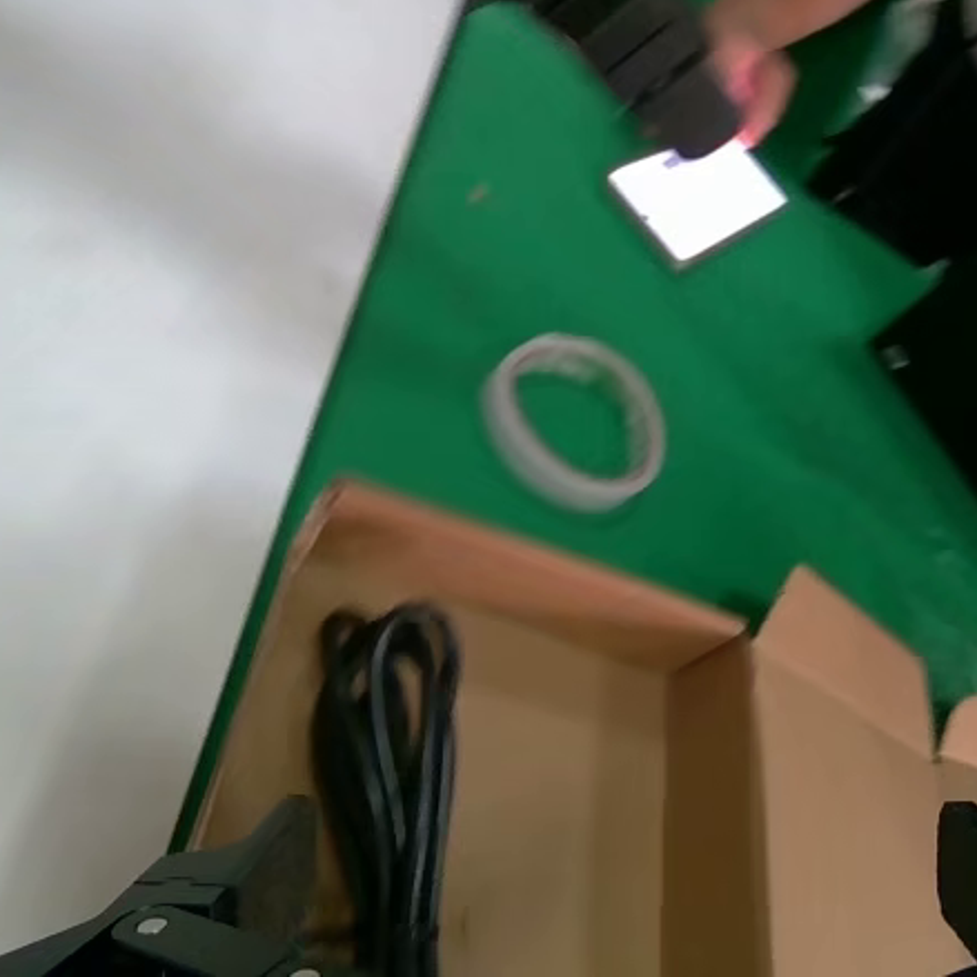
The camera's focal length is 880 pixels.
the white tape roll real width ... 9.0 cm
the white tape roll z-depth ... 39.2 cm
